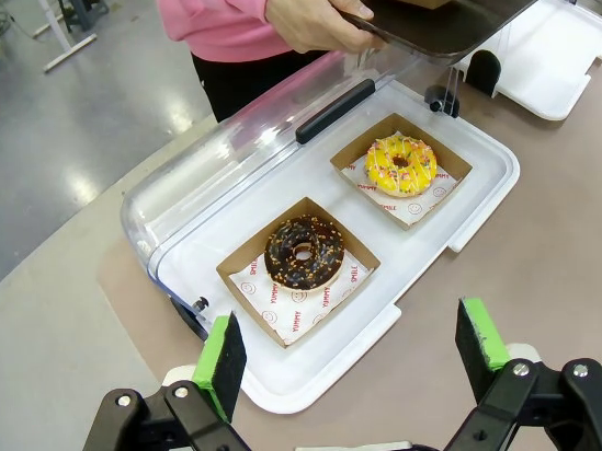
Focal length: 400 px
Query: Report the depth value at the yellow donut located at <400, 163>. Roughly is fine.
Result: about 21 inches
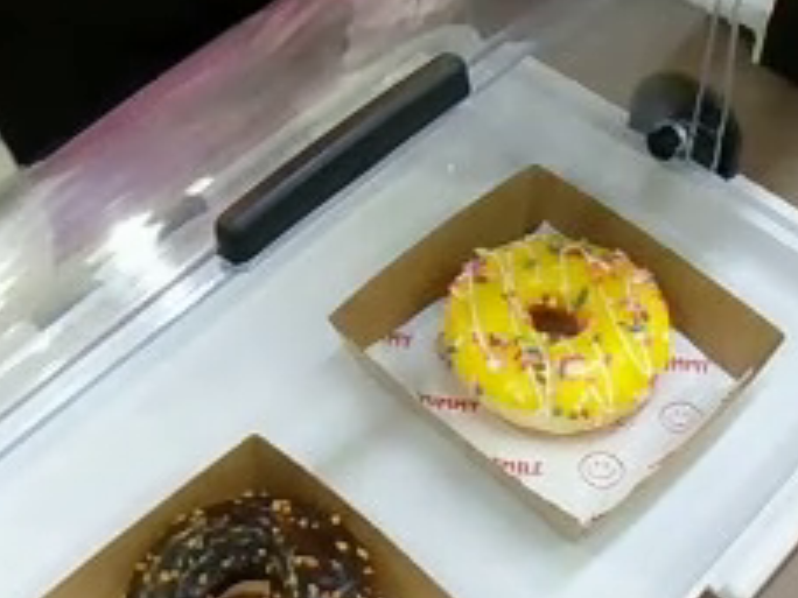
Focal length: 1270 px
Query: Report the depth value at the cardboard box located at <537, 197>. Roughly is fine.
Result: about 22 inches
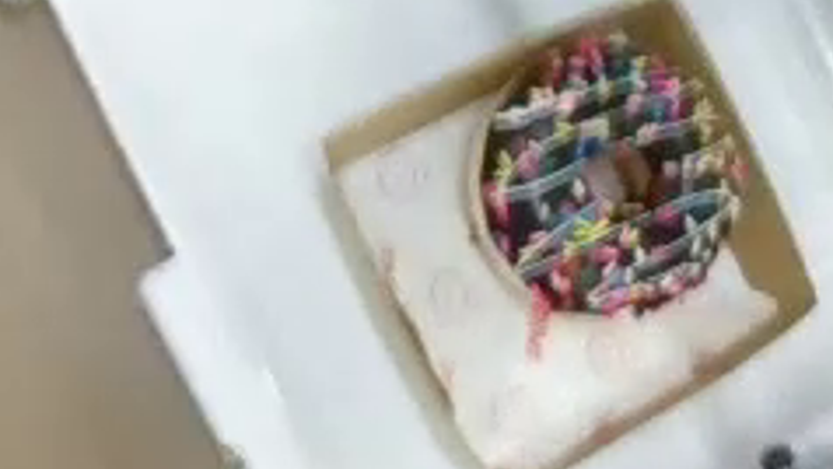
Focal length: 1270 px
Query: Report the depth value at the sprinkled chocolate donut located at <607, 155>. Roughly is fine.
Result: about 17 inches
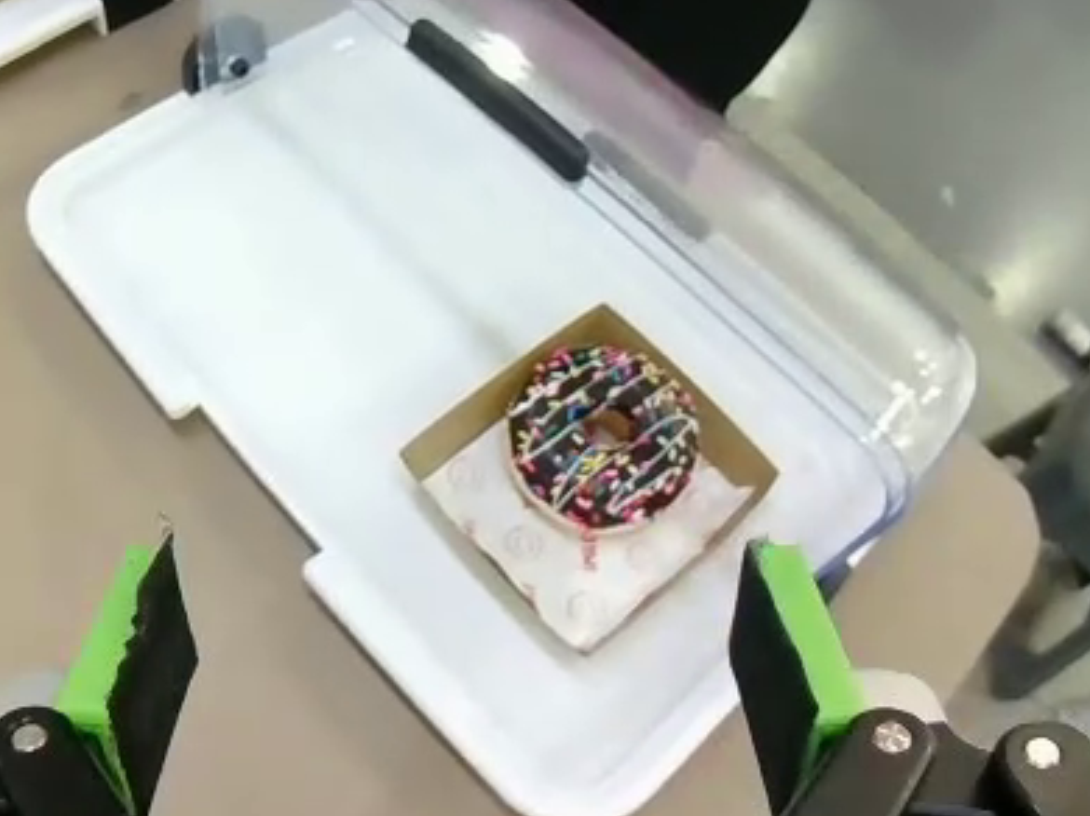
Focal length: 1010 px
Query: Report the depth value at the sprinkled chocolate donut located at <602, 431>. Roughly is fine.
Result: about 19 inches
